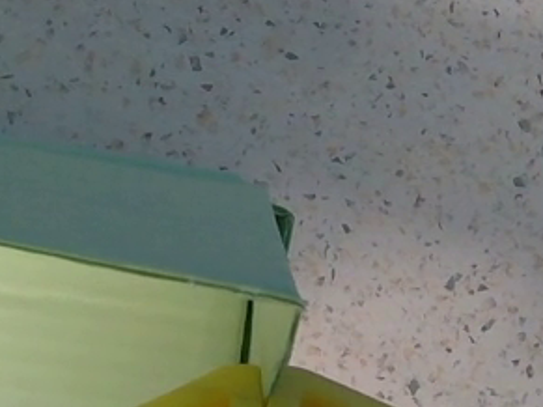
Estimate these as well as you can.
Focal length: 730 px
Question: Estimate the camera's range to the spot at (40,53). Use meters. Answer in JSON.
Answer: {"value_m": 0.206}

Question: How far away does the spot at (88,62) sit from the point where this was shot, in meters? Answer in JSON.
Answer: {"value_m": 0.207}

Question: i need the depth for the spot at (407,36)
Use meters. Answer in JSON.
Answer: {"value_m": 0.219}

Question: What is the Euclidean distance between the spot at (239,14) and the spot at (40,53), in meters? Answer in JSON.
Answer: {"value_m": 0.059}

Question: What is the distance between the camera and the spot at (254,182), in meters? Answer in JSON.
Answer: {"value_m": 0.212}

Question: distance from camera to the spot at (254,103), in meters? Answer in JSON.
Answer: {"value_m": 0.213}

